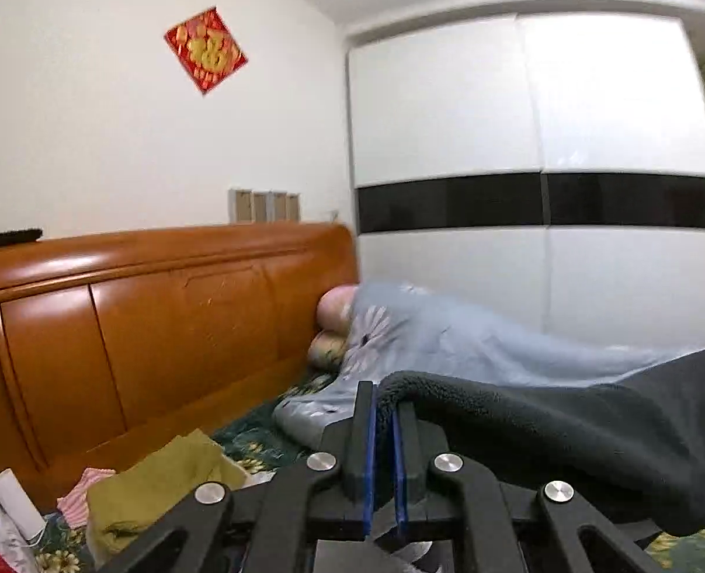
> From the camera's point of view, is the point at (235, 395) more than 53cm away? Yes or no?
yes
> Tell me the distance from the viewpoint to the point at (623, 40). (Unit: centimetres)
115.3
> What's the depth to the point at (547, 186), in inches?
59.6
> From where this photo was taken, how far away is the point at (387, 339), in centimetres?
115.1
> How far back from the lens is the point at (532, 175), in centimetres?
154.2
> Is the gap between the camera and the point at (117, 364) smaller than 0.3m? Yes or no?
no
